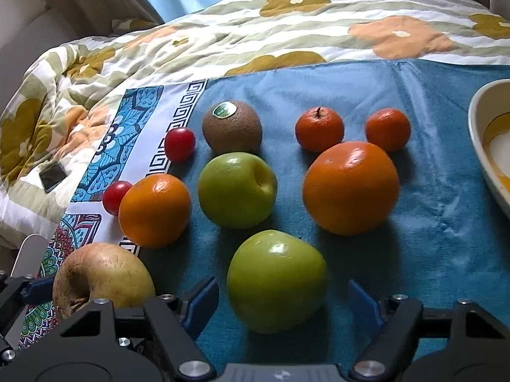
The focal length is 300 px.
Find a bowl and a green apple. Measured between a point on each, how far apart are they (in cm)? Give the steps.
Bowl: at (481, 158), depth ~ 16.4 cm
Green apple: at (276, 280), depth ~ 14.1 cm
Gap in the image plane ~ 15.2 cm
Depth gap = 16.4 - 14.1 = 2.3 cm
Straight-line distance = sqrt(gap in the image plane**2 + depth gap**2) = sqrt(15.2**2 + 2.3**2) = 15.4 cm
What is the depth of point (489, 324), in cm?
6.7
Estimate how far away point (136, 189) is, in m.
0.201
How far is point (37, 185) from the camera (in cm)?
64.1
